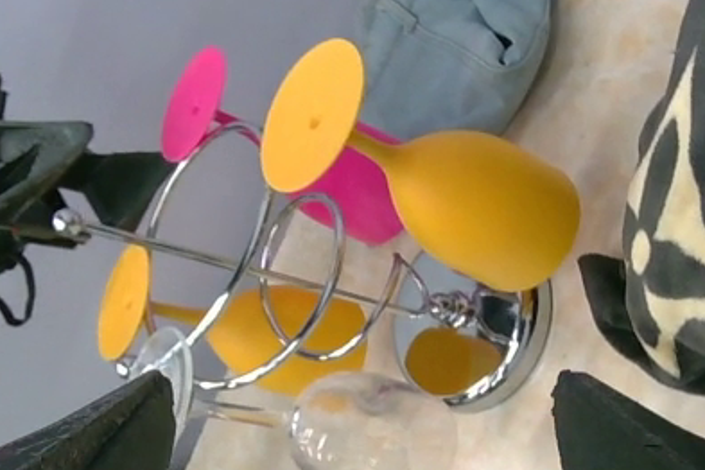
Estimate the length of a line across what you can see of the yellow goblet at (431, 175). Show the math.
Physical size ≈ 18.1 cm
Edges: (275, 97), (570, 245)
Apparent size = √((570 − 275)² + (245 − 97)²) = 330 px
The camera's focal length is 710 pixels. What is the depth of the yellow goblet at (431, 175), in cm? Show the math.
Depth = focal length × physical size / apparent size = 710 × 18.1 / 330 = 38.9 cm
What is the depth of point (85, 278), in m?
0.746
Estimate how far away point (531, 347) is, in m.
0.492
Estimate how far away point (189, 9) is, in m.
0.705
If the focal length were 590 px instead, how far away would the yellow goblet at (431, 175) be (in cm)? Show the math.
Depth = focal length × physical size / apparent size = 590 × 18.1 / 330 = 32.4 cm
